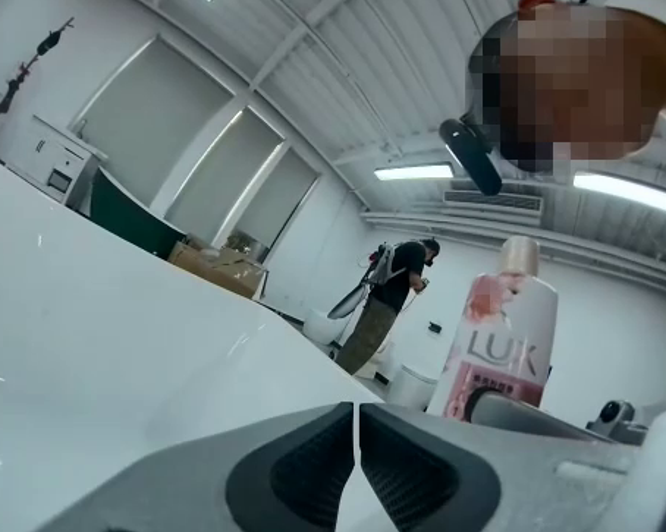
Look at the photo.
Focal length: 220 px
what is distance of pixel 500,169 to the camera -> 2.089 meters.
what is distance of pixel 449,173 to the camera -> 2.289 meters.
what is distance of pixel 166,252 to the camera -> 2.279 meters.
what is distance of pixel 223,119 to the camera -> 2.929 meters.
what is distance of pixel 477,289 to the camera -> 0.138 meters.
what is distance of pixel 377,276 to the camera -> 1.827 meters.
